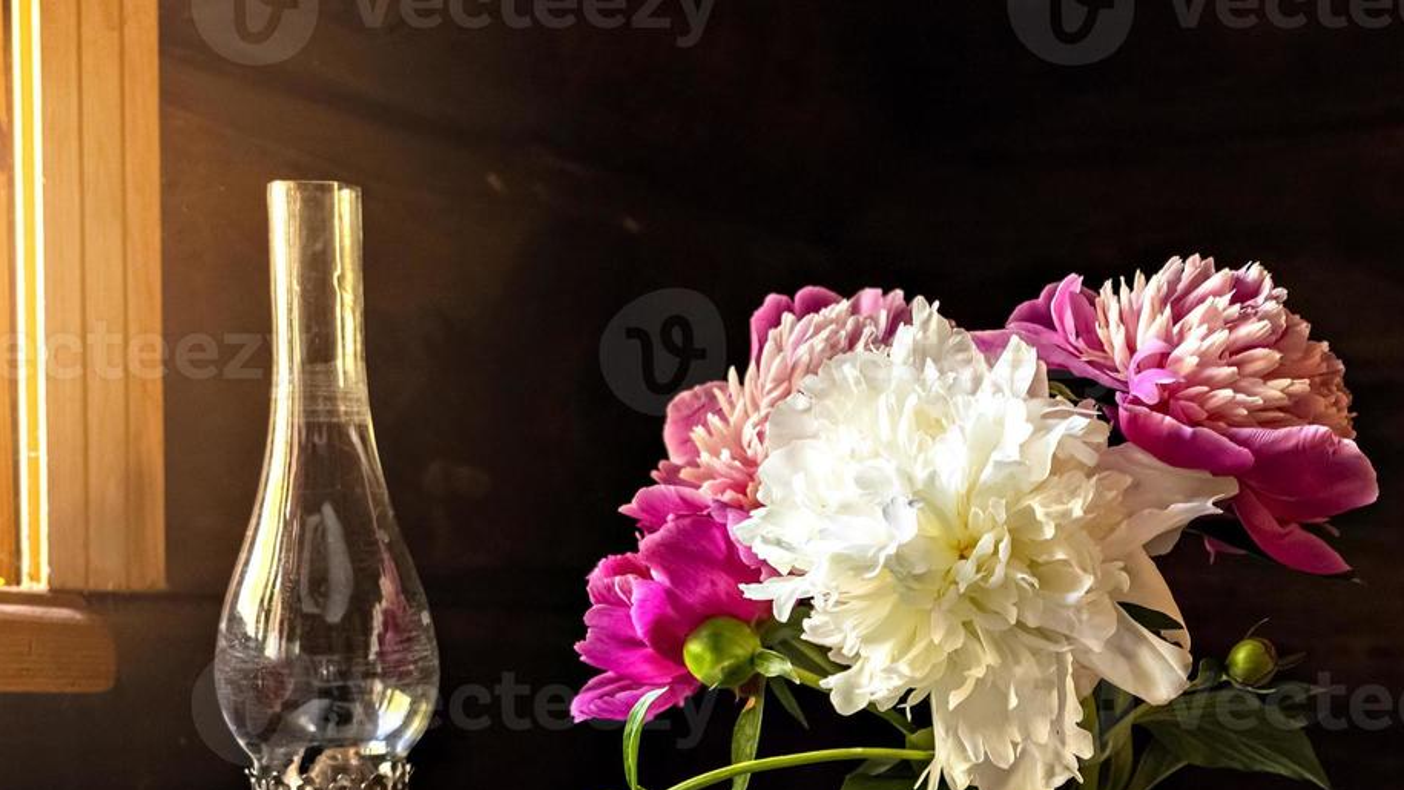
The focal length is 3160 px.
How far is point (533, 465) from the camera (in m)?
1.758
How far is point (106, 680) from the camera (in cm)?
143.3
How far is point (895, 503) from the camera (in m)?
1.006
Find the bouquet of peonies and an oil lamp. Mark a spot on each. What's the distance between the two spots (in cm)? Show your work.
Bouquet of peonies: at (976, 536), depth ~ 101.6 cm
Oil lamp: at (326, 723), depth ~ 128.6 cm
Difference in the image plane ~ 25.4 cm
Depth difference = 128.6 - 101.6 = 27.0 cm
Distance = sqrt(difference in the image plane**2 + depth difference**2) = sqrt(25.4**2 + 27.0**2) = 37.1 cm
